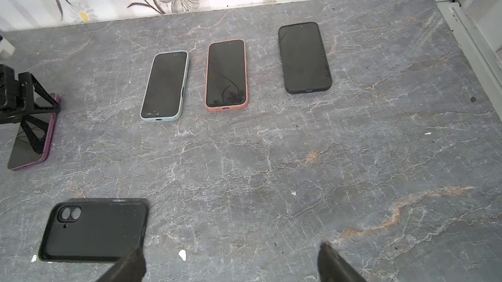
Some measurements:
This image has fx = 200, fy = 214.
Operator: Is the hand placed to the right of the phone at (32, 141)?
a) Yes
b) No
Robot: a
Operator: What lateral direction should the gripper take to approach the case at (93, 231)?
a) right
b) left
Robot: b
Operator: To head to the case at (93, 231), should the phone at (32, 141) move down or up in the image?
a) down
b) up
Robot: a
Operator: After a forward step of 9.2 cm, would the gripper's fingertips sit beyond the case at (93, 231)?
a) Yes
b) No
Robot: b
